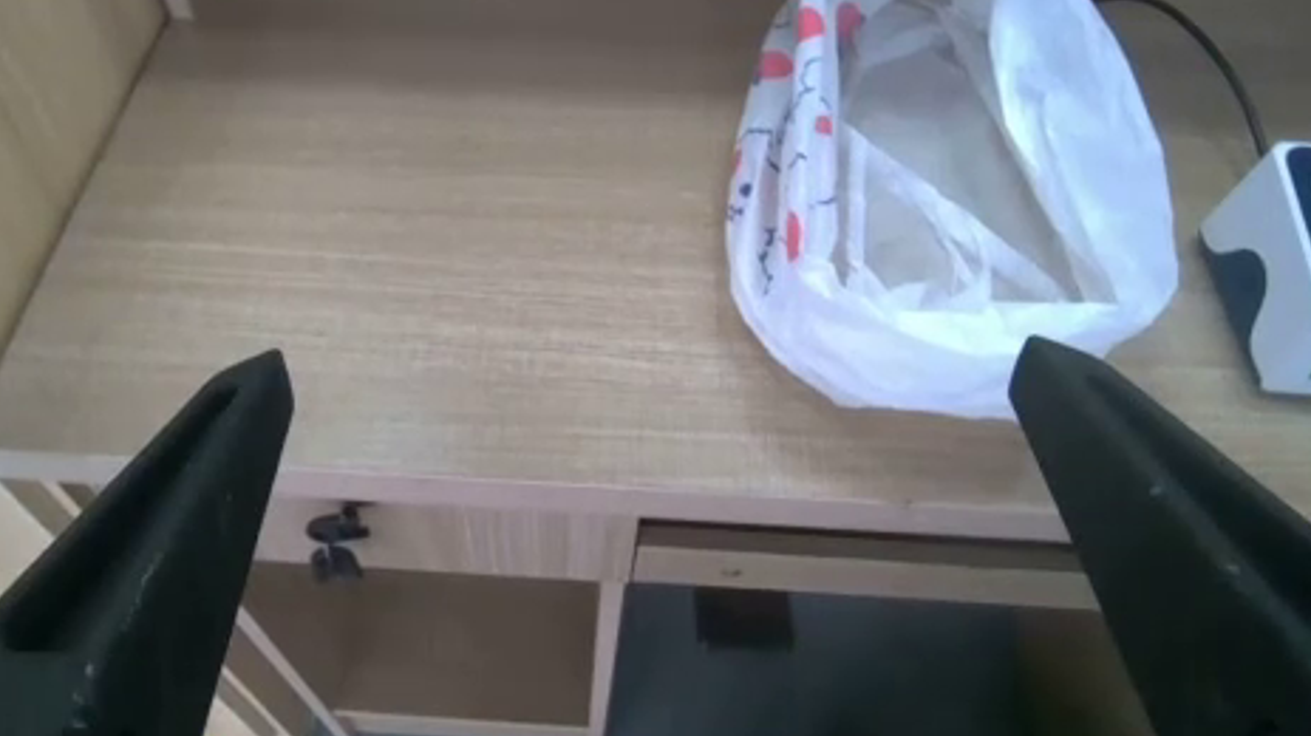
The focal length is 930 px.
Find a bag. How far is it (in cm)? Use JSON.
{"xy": [947, 227], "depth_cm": 50.2}
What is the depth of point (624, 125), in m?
0.550
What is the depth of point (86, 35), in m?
0.512
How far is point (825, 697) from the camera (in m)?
1.081
